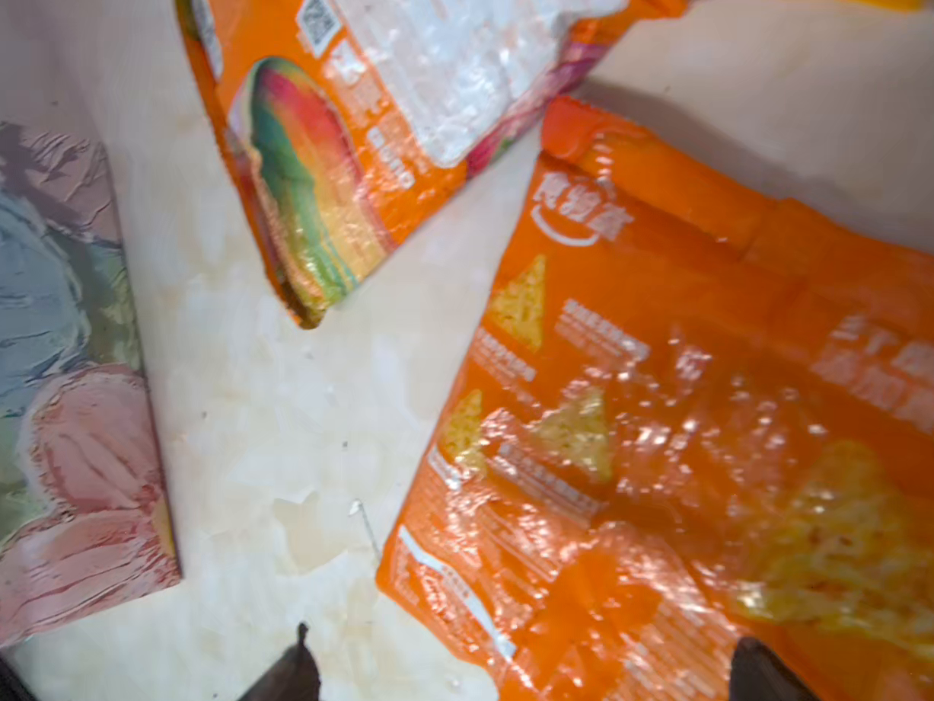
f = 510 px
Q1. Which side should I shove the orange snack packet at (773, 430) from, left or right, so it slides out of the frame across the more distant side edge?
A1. right

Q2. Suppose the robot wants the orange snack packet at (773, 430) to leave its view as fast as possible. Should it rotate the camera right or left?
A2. left

